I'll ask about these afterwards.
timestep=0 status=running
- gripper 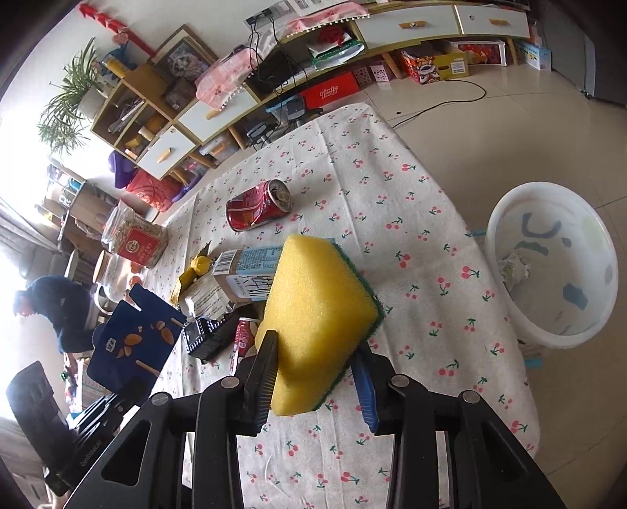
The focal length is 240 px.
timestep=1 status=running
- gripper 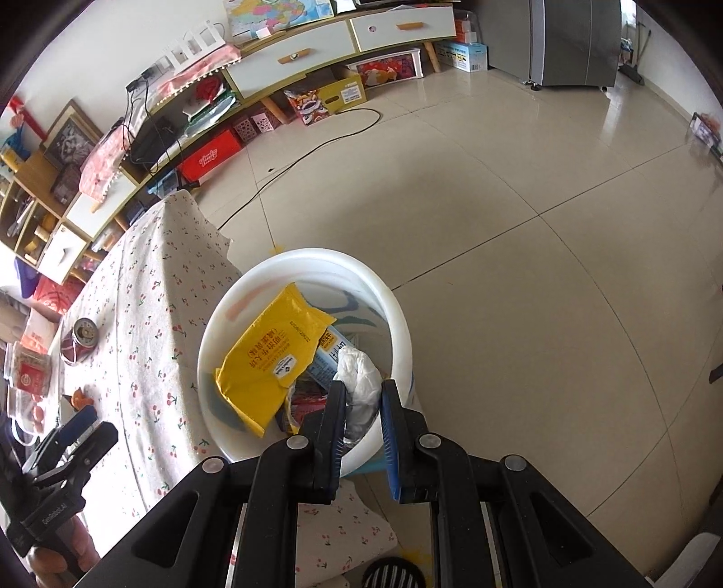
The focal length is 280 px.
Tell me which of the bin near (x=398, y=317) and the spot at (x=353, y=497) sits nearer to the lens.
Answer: bin near (x=398, y=317)
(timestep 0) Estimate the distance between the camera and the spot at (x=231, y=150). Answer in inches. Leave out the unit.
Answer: 45.4
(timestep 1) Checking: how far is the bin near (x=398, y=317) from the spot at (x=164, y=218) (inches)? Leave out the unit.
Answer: 15.3
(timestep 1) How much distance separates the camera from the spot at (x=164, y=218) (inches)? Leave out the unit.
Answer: 12.9
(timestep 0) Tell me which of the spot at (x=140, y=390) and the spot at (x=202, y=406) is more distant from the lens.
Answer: spot at (x=140, y=390)
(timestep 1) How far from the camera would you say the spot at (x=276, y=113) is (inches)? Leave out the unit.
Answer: 33.9
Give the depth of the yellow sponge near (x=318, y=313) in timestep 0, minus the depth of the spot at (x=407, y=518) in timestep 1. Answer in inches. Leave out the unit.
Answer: -11.8
